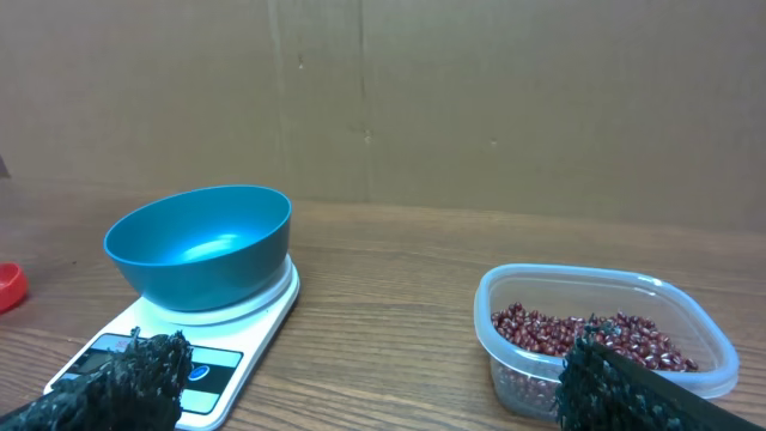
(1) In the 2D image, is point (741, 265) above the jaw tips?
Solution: Yes.
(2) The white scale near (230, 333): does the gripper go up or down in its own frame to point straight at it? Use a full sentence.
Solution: In gripper coordinates, the vertical direction toward the white scale near (230, 333) is down.
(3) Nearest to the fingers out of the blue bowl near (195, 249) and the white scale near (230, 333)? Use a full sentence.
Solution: Between the blue bowl near (195, 249) and the white scale near (230, 333), my fingertips are closest to the white scale.
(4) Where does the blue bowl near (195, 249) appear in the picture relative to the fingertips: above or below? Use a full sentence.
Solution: In the picture, the blue bowl near (195, 249) is above the fingertips.
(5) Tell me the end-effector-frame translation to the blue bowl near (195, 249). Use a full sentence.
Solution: In the end effector's own frame, reaching the blue bowl near (195, 249) takes a move of 20.9 cm to the left, 14.6 cm down and 30.5 cm forward.
